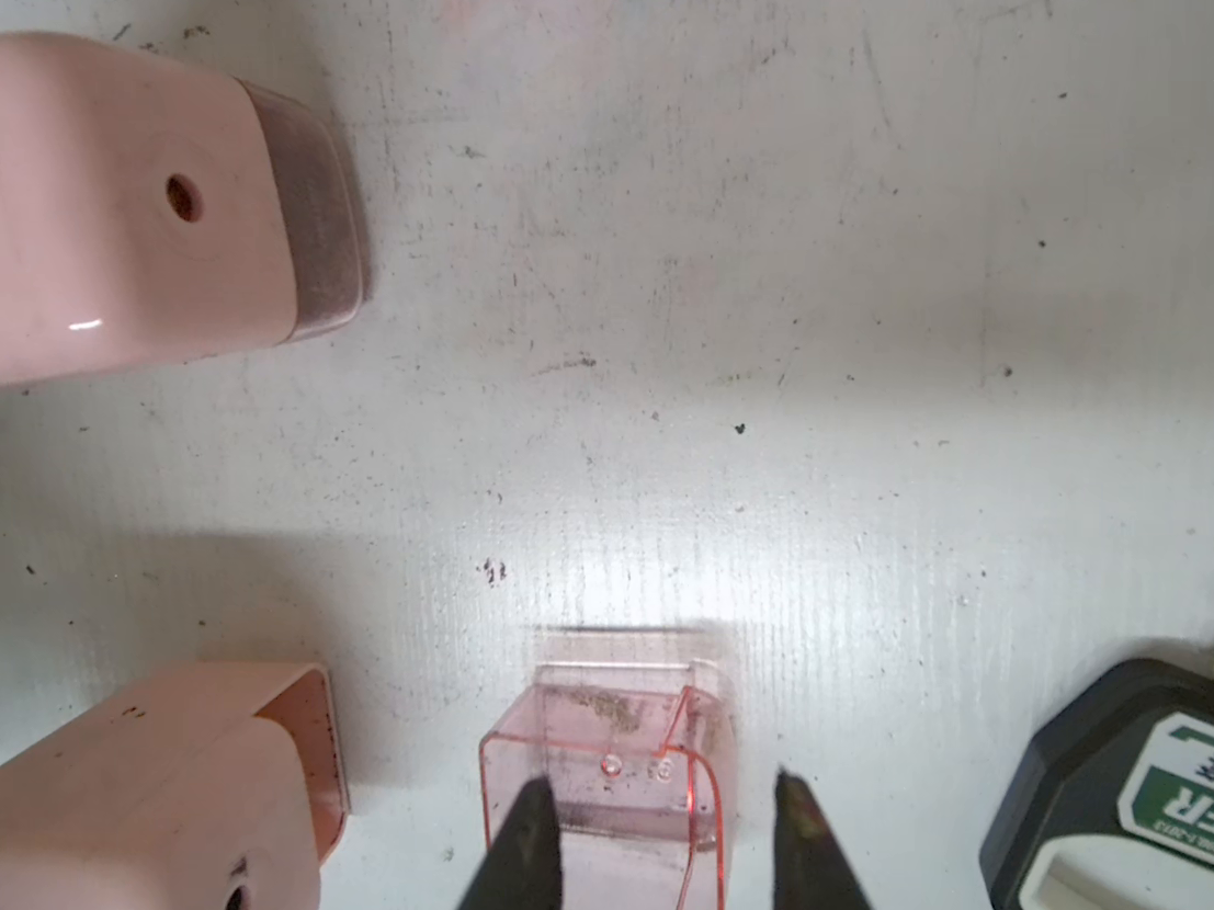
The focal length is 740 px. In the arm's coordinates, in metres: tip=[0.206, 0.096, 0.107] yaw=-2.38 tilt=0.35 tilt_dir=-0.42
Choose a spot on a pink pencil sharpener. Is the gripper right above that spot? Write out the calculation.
Pink pencil sharpener: at (56, 206)
Where the gripper would land: (711, 558)
Offset right in the image ≈ -0.107 m
Offset up in the image ≈ 0.078 m
Image right, in the arm's axes = (cos(yaw), sin(yaw)) = (cos(-2.38), sin(-2.38)) = (-0.724, -0.690)
Image up, in the arm's axes = (-sin(yaw), cos(yaw)) = (0.690, -0.724)
Move = offset right × image right + offset up × image up = -0.107 × (-0.724, -0.690) + 0.078 × (0.690, -0.724) = (0.131, 0.017) m
Target = tip + move = (0.206, 0.096) + (0.131, 0.017) = (0.337, 0.113) m
Distance to move = √(0.131² + 0.017²) = 0.132 m
Lined up (within 0.02 m)? 0.132 ≥ 0.02, so no
